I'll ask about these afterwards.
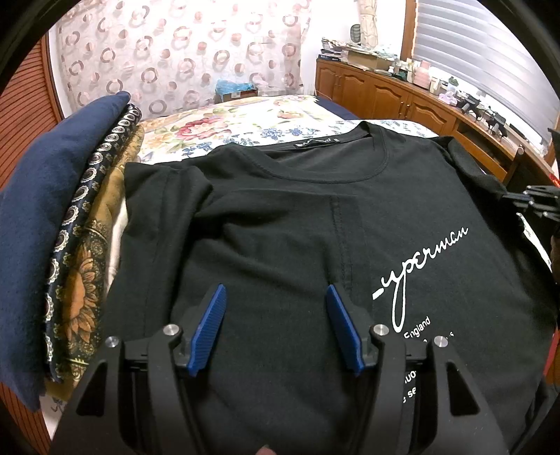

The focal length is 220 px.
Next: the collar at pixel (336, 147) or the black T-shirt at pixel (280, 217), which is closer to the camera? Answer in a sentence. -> Measured from the camera, the closer of the collar at pixel (336, 147) and the black T-shirt at pixel (280, 217) is the black T-shirt.
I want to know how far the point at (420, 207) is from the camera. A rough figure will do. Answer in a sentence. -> From where the picture was taken, the point at (420, 207) is about 172 mm away.
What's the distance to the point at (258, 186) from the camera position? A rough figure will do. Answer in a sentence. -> The point at (258, 186) appears at a camera distance of 180 mm.
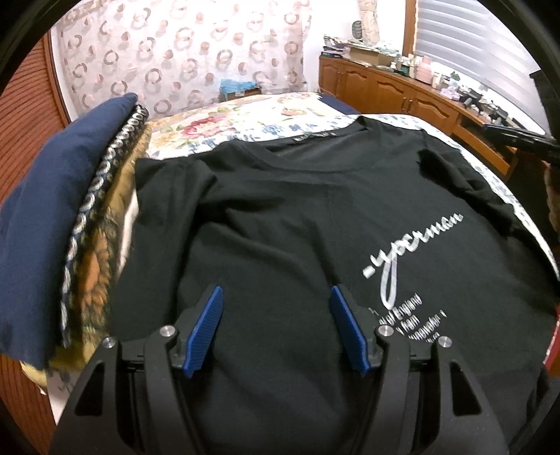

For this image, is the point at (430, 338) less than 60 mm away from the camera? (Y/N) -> N
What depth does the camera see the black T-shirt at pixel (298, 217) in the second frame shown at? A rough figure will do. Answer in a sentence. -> The black T-shirt at pixel (298, 217) in the second frame shown appears at a camera distance of 159 mm.
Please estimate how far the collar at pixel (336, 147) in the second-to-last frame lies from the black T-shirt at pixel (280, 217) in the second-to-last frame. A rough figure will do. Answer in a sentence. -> The real-world distance between the collar at pixel (336, 147) in the second-to-last frame and the black T-shirt at pixel (280, 217) in the second-to-last frame is approximately 136 mm.
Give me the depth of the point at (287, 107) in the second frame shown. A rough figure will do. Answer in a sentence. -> The picture puts the point at (287, 107) in the second frame shown at a depth of 1043 mm.
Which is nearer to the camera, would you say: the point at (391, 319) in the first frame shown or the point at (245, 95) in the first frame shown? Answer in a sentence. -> In the comparison between the point at (391, 319) in the first frame shown and the point at (245, 95) in the first frame shown, the closer to the camera is the point at (391, 319) in the first frame shown.
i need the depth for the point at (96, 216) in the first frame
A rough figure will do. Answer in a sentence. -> The distance from the camera to the point at (96, 216) in the first frame is 108 mm.
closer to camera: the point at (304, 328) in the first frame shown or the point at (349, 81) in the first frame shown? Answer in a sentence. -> The point at (304, 328) in the first frame shown and the point at (349, 81) in the first frame shown differ in depth, and the closer of them is the point at (304, 328) in the first frame shown.
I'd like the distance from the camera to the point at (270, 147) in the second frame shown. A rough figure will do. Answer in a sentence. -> The distance from the camera to the point at (270, 147) in the second frame shown is 224 mm.
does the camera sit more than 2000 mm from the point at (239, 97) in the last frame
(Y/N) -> N
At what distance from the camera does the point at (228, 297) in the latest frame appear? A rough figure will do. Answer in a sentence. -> In camera coordinates, the point at (228, 297) in the latest frame has a depth of 122 mm.
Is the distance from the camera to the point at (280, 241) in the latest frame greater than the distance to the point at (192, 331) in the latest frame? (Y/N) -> Y
